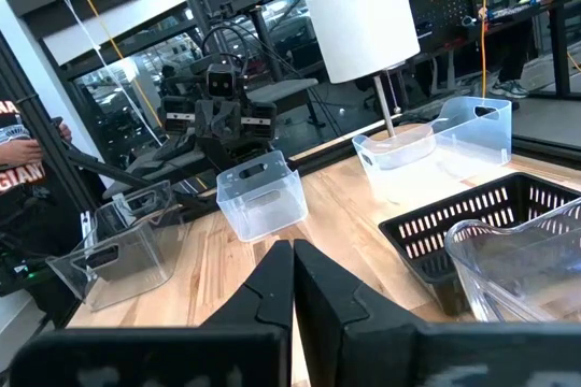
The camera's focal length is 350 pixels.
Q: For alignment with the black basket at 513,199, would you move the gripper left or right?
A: right
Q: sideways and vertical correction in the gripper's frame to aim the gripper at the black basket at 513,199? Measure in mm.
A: To center the black basket at 513,199 on the tool axis, the gripper moves 256 millimetres right and 78 millimetres down.
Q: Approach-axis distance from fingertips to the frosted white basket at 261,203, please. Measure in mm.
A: Around 414 millimetres forward.
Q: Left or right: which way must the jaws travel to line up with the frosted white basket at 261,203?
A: Left, as far as I can tell.
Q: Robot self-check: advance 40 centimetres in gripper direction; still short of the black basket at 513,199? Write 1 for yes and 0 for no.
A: 0
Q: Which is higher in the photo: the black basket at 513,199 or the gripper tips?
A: The black basket at 513,199 is higher in the photo.
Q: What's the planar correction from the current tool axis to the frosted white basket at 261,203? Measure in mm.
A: It's 12 millimetres left and 154 millimetres down in the gripper's frame.
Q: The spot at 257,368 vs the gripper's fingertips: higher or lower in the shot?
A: The spot at 257,368 is lower in the shot.
